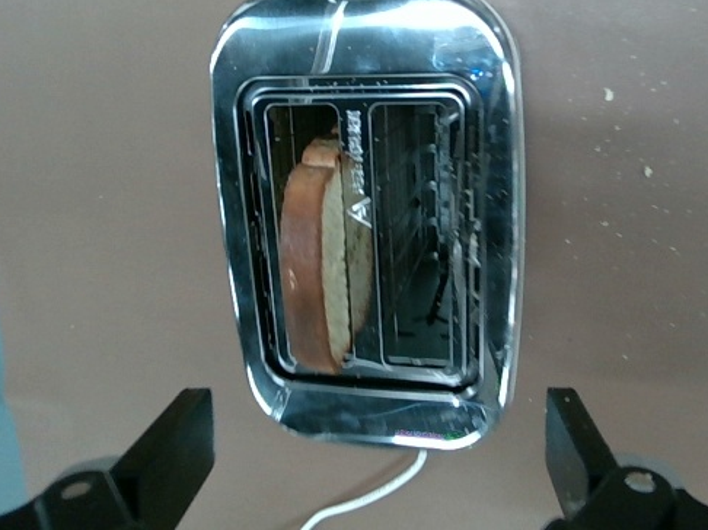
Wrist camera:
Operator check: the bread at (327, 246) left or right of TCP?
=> left
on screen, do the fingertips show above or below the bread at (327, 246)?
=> below
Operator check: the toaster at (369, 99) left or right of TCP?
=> left
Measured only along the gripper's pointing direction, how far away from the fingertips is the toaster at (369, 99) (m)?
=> about 0.103 metres
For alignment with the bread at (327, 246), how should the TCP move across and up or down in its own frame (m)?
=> 0.029 metres left, then 0.029 metres up
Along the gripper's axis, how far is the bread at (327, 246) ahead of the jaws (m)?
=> about 0.082 metres
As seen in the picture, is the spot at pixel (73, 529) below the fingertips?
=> yes
